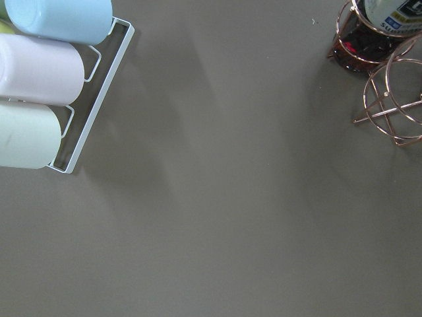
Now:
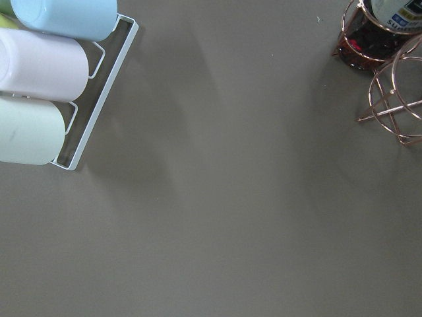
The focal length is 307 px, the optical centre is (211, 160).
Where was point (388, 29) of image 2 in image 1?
[381, 32]
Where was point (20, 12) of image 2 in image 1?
[15, 18]
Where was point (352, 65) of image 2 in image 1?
[347, 67]
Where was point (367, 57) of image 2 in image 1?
[362, 59]
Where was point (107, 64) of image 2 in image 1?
[103, 68]
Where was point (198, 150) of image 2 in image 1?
[194, 152]
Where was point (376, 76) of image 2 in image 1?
[371, 78]
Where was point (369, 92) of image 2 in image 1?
[364, 94]
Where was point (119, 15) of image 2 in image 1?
[115, 18]
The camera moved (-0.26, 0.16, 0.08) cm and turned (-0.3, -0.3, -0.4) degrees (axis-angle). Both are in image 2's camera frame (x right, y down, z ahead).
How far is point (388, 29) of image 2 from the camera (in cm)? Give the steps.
Same point in image 1: (381, 32)
Lens distortion: small
Without the rotation = (381, 32) rotated by (0.3, 0.3, 0.4) degrees = (384, 31)
Disparity in x = 384 − 388 = -4 px, too small to triangulate
Depth by eye ≈ 27.4 cm
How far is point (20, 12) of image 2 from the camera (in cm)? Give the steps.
Same point in image 1: (15, 18)
Lens distortion: small
Without the rotation = (15, 18) rotated by (0.3, 0.3, 0.4) degrees = (18, 15)
Disparity in y = 15 − 12 = 3 px, too small to triangulate
Depth by eye ≈ 29.8 cm
